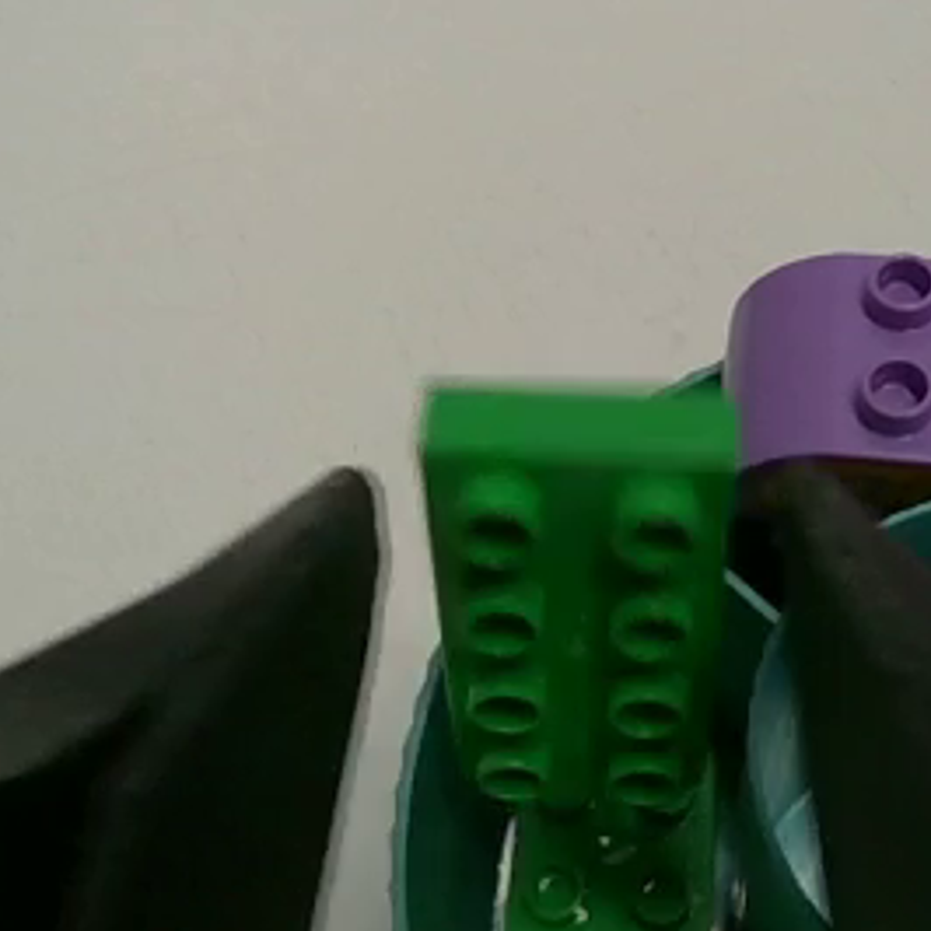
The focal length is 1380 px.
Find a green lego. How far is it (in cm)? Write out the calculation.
Location: (579, 505)
Edge pixels: (439, 607), (719, 613)
Span in pixels = √((719 - 439)² + (613 - 607)²) = 280 px
True span ≈ 2.8 cm
Distance = focal length · true span / span in pixels = 1380 · 2.8 / 280 = 13.8 cm
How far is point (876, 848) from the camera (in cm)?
9.2
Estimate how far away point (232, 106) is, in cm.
37.4
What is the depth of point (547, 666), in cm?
14.5
